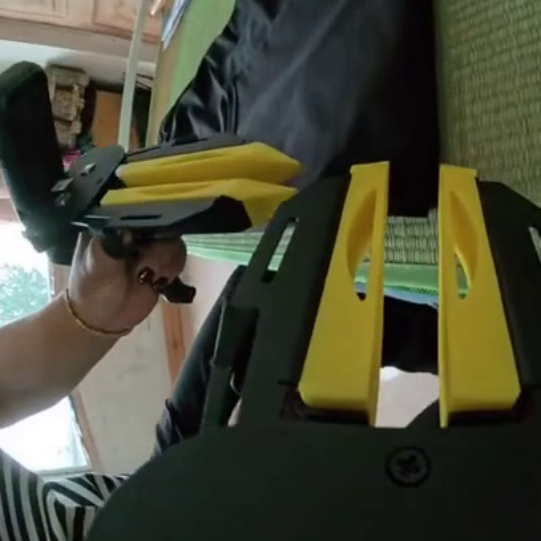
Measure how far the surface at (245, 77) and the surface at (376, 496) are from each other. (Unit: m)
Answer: roughly 0.464 m
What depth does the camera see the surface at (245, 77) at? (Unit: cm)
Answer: roughly 42.8 cm
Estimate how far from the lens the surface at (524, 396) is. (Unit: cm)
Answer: roughly 5.6 cm
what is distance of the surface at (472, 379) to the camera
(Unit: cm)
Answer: roughly 6.1 cm
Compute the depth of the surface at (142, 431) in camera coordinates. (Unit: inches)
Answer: roughly 133.9 in
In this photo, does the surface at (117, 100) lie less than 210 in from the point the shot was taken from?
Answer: yes
